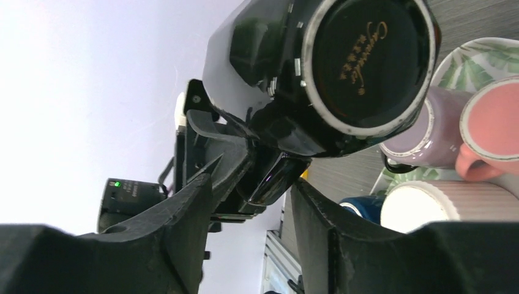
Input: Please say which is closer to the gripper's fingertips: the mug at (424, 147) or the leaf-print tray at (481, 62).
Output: The mug
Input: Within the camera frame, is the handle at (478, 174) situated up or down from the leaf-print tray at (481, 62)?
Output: Down
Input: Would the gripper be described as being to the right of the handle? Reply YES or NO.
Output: NO
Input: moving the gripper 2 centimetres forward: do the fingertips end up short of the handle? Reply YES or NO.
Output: YES
